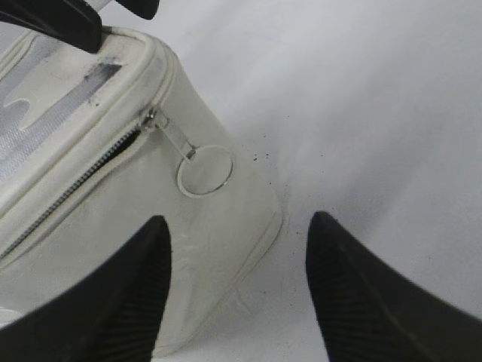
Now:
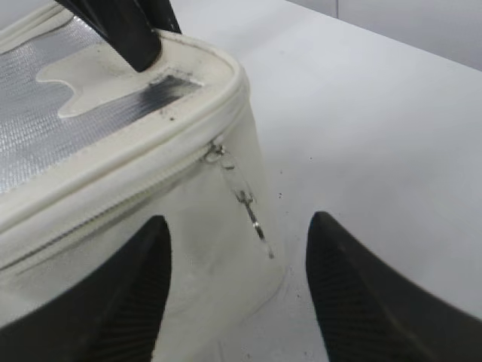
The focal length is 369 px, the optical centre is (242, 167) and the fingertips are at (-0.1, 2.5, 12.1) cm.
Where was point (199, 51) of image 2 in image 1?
[125, 38]
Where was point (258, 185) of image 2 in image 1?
[218, 141]
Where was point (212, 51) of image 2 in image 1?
[133, 35]
